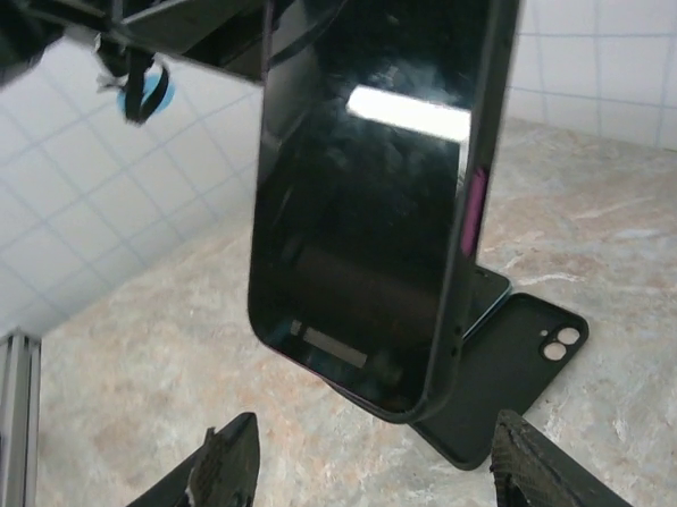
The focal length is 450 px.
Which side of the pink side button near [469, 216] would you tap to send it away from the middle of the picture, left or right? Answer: left
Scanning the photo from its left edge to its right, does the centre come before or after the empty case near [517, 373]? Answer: before
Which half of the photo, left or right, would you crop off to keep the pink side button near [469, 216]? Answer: left
